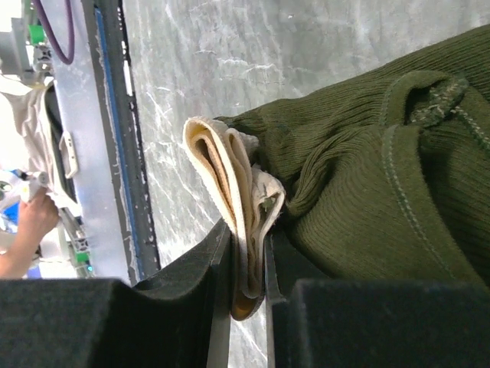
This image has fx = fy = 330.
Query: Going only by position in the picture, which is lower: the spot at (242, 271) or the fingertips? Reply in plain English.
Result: In the picture, the spot at (242, 271) appears lower than the fingertips.
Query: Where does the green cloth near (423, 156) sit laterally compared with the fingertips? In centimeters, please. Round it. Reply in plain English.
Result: Should be 4 cm right.
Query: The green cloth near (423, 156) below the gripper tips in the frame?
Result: No.
